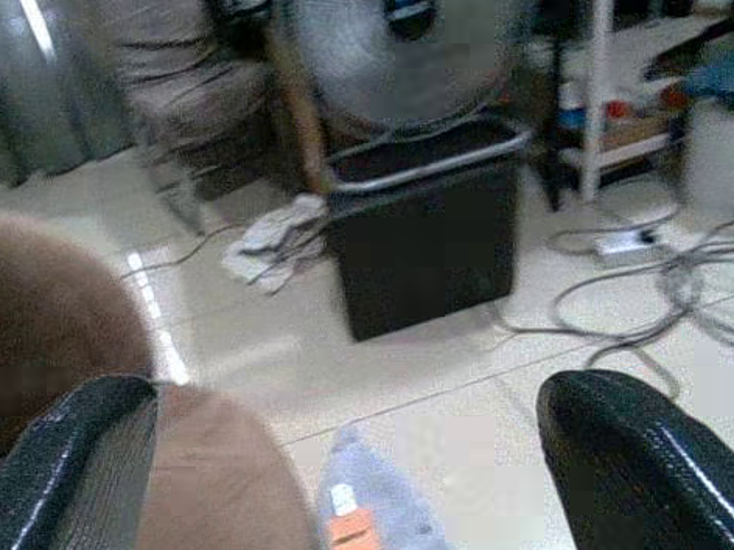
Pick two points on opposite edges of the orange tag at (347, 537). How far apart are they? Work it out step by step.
Real size: about 4.1 cm
Opposite edges: (330, 542), (375, 530)
Size in pixels = sqrt((375 - 330)^2 + (542 - 530)^2) = 47 px
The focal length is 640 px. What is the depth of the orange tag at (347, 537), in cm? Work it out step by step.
Depth = focal length * real size / size in pixels = 640 * 4.1 / 47 = 55.8 cm
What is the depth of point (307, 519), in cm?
61.0
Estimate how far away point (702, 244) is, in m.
1.35
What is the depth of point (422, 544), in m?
0.56
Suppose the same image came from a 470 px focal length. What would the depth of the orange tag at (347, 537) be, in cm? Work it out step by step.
Depth = focal length * real size / size in pixels = 470 * 4.1 / 47 = 41.0 cm
